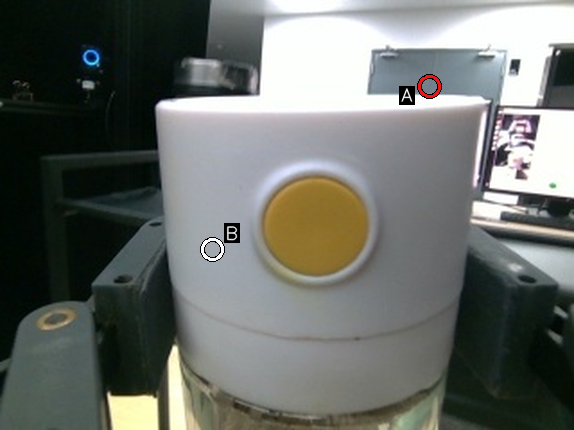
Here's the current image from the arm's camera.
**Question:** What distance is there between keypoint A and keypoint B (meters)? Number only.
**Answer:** 3.55

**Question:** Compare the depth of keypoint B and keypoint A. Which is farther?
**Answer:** keypoint A

